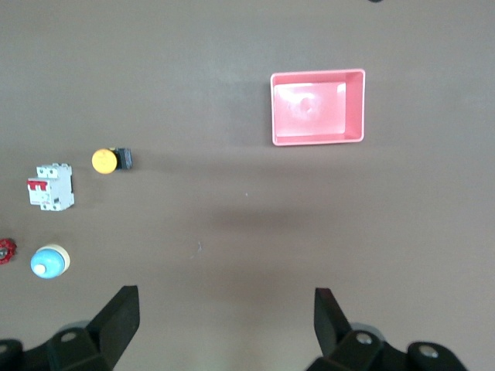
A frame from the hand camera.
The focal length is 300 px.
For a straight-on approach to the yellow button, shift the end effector 219 millimeters left and 65 millimeters up.
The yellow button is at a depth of 477 millimeters.
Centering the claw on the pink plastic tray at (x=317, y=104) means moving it 134 millimeters right and 161 millimeters up.
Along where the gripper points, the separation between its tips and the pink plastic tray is 382 millimeters.
